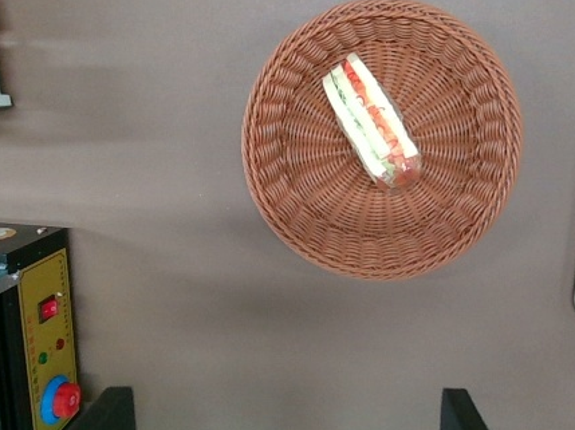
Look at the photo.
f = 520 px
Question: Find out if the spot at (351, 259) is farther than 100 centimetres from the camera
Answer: no

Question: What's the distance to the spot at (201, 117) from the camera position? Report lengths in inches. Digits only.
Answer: 24.4

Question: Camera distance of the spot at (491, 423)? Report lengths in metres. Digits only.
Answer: 0.650

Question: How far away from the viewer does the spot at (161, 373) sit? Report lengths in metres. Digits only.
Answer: 0.702

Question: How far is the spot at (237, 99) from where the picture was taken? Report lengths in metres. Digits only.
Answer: 0.609

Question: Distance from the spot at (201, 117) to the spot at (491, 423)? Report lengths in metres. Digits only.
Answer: 0.533

